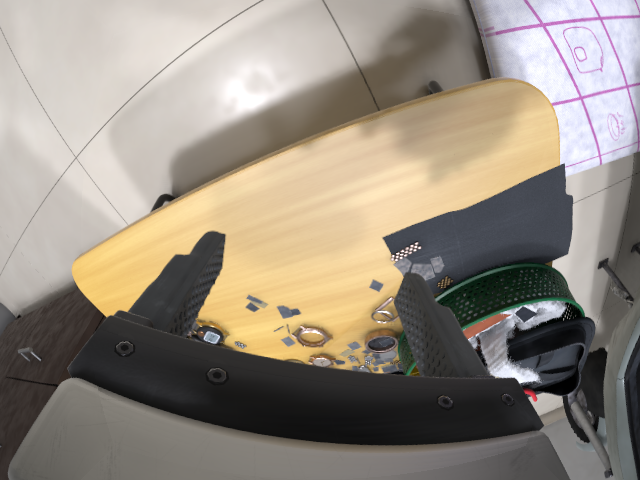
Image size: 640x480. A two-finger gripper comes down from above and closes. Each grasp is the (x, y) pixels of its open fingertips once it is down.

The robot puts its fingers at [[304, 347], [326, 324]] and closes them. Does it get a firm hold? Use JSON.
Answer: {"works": true}

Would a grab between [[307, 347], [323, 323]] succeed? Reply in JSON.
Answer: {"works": true}

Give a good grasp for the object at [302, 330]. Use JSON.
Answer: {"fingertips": [[302, 347], [326, 322]]}

